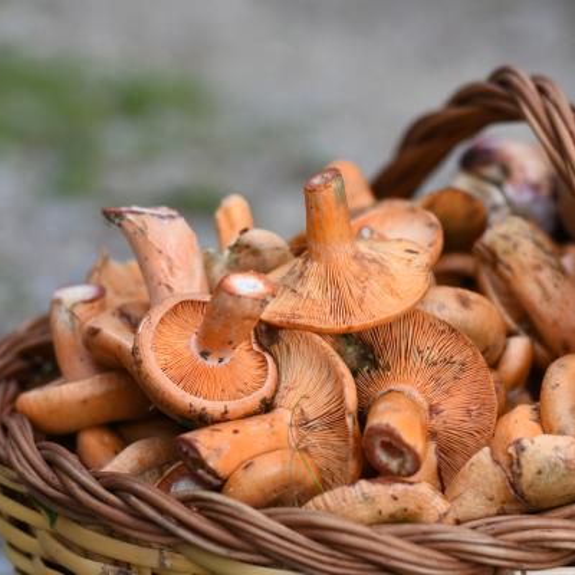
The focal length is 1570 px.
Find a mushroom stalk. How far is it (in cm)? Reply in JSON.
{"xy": [235, 443], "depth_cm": 70.9}
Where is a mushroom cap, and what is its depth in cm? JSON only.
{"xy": [434, 383], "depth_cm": 76.0}
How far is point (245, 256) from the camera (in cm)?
81.1
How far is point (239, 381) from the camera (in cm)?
73.7
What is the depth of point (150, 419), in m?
0.80
